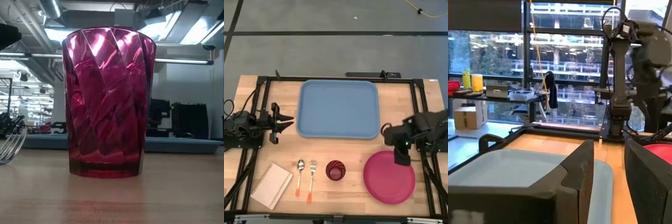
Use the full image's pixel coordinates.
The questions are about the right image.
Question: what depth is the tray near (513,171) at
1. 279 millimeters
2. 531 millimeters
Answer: 2

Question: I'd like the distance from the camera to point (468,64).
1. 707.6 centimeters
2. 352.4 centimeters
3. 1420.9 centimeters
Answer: 2

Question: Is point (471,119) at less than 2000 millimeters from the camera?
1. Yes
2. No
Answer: 2

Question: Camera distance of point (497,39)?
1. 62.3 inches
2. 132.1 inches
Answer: 2

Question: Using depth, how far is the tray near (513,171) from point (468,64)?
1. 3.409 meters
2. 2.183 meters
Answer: 1

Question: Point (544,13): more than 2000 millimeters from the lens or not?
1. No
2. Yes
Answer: 2

